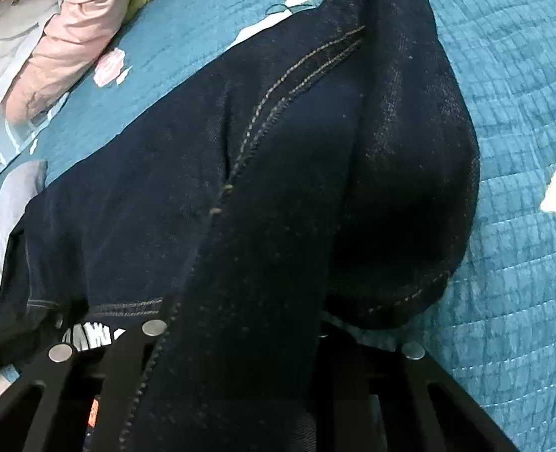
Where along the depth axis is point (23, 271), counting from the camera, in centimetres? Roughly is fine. 30
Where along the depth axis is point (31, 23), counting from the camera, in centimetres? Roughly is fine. 27
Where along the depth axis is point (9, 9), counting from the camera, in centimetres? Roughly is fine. 25
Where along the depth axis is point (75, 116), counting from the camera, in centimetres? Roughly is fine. 39
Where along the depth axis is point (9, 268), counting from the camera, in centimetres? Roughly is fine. 31
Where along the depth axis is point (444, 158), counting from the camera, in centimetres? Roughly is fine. 10
